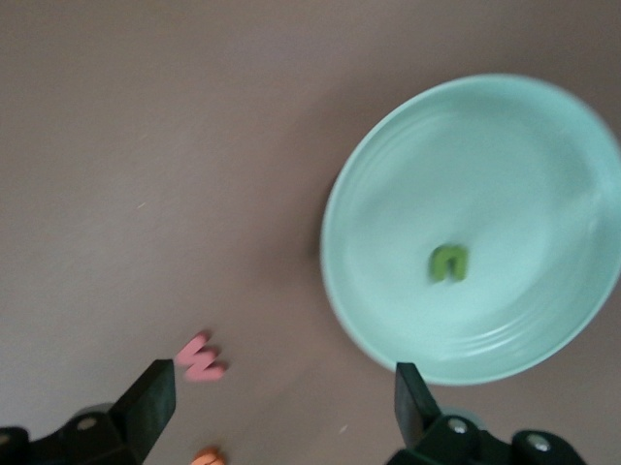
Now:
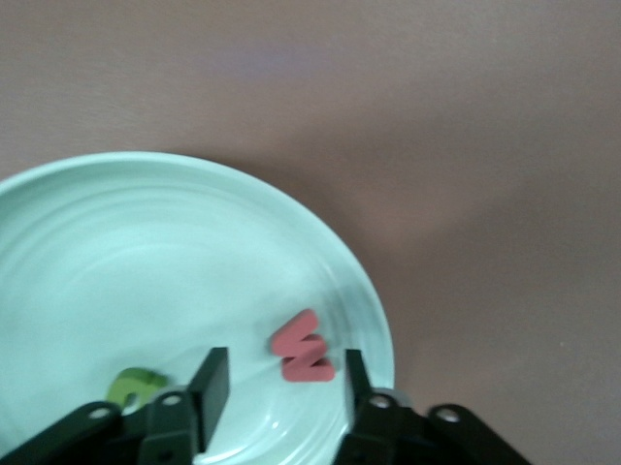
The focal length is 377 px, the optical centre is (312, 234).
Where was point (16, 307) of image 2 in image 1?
[363, 229]
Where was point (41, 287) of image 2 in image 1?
[373, 210]
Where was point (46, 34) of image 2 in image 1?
[332, 50]
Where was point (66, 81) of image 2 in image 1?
[350, 73]
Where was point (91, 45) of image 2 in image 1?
[358, 44]
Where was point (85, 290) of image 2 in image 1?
[399, 202]
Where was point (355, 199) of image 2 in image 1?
[548, 70]
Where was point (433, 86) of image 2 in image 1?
out of view
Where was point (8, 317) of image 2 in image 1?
[360, 237]
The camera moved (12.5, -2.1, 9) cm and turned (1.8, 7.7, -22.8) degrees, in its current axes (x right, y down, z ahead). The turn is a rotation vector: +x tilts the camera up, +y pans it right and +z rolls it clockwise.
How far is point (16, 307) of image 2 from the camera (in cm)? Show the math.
In image 1: (363, 229)
Lens distortion: small
With the camera's turn undone = (363, 229) rotated by (-1.8, -7.7, 22.8) degrees = (309, 251)
Shift in x = 309 - 16 = 293 px
Pixels from centre = 309 - 312 = -3 px
Depth = (focal length × move right - pixels from centre × move ahead) / shift = (377 × 12.5 - (-3) × 9) / 293 = (4712.5 - (-27)) / 293 = 4739.5 / 293 = 16.2 cm
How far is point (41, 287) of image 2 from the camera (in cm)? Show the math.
In image 1: (373, 210)
Lens distortion: small
With the camera's turn undone = (373, 210) rotated by (-1.8, -7.7, 22.8) degrees = (325, 237)
Shift in x = 325 - 41 = 284 px
Pixels from centre = 325 - 312 = 13 px
Depth = (focal length × move right - pixels from centre × move ahead) / shift = (377 × 12.5 - 13 × 9) / 284 = (4712.5 - 117) / 284 = 4595.5 / 284 = 16.2 cm
